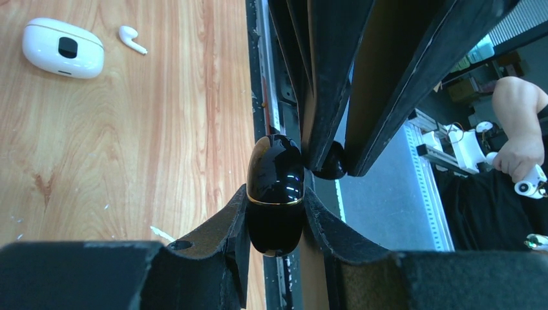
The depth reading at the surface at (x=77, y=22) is 25.9 cm.
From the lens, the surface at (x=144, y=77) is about 28.7 cm away.
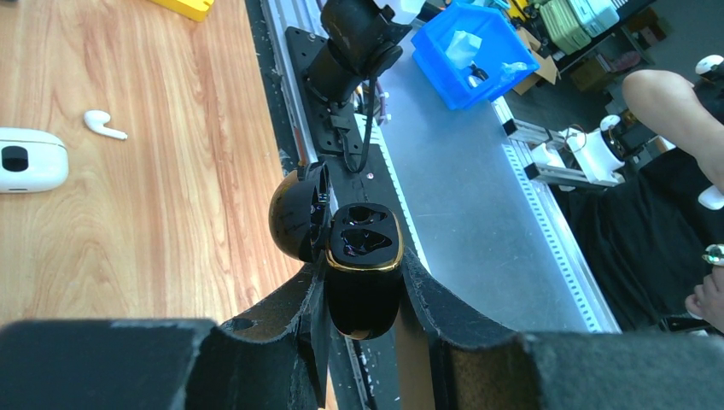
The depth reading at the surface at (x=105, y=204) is 27.7 cm.
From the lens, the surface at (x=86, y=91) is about 30.6 cm away.
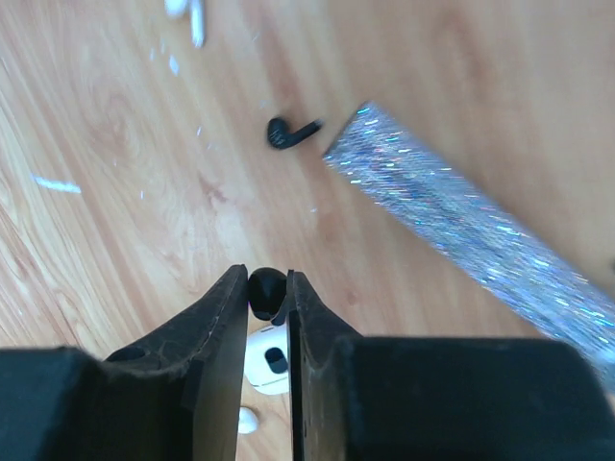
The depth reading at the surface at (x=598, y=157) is 24.2 cm.
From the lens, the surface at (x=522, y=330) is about 27.7 cm away.
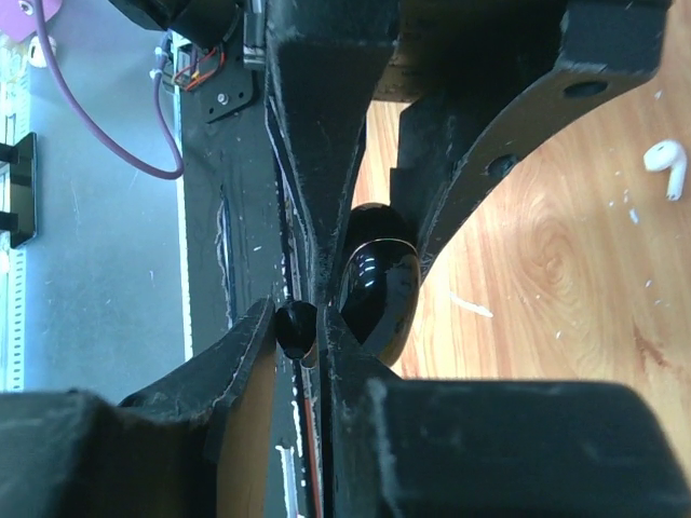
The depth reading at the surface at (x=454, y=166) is 12.2 cm.
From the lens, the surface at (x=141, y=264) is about 49.3 cm away.
